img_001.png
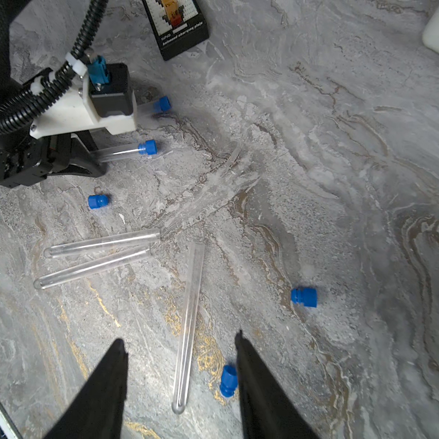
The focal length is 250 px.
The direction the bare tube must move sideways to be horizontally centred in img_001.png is right.
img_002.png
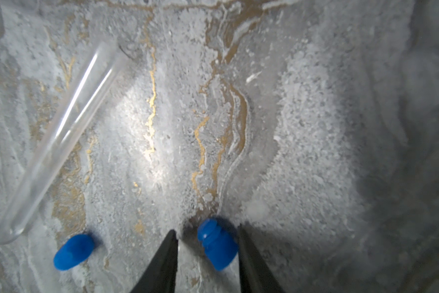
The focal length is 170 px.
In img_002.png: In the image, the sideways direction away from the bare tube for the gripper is right.
